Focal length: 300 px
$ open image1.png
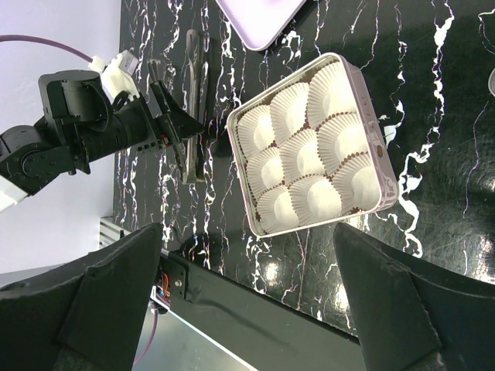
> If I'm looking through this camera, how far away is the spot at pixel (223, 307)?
Estimated at 53.1 centimeters.
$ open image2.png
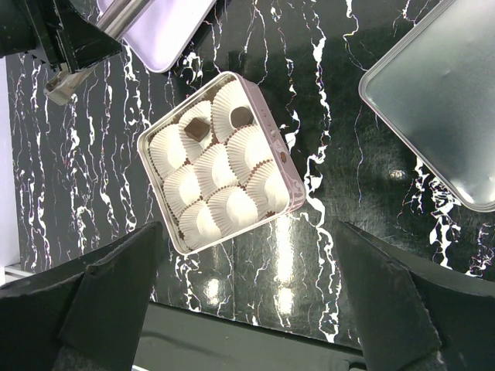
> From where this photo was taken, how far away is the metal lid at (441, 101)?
30.4 centimeters.
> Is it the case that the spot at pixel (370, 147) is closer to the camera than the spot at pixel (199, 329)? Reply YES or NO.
YES.
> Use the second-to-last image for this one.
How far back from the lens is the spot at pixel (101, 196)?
The camera is 85.1 centimeters from the spot at pixel (101, 196).
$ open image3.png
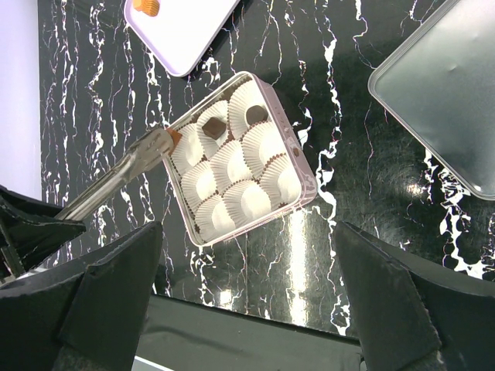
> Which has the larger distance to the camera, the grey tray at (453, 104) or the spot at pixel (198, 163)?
The spot at pixel (198, 163) is farther.
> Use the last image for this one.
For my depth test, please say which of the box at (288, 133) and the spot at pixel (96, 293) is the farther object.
The box at (288, 133) is the farther one.
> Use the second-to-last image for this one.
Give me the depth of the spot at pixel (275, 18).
Looks like 38.1 centimeters.
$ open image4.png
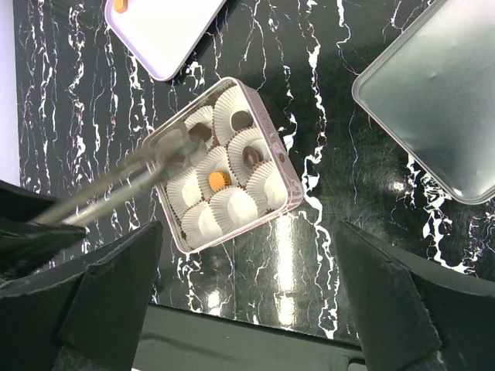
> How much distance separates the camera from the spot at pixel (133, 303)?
About 11.3 centimeters from the camera.
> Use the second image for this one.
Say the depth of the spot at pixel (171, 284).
About 49.1 centimeters.
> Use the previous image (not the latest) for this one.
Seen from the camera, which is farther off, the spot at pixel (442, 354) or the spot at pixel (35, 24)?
The spot at pixel (35, 24) lies farther out.
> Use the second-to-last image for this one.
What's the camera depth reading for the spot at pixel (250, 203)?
Its depth is about 42.9 centimeters.
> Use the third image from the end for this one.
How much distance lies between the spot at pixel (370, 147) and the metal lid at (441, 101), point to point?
Best guess: 8.0 centimeters.
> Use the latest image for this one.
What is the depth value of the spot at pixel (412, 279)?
7.8 centimeters.
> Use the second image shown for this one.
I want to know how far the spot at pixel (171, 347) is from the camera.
Around 49.6 centimeters.
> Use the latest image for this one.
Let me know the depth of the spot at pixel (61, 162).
Close to 63.6 centimeters.
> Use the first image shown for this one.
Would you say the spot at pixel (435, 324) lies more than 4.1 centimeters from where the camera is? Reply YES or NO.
YES.
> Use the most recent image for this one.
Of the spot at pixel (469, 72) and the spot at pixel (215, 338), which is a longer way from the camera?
The spot at pixel (215, 338).
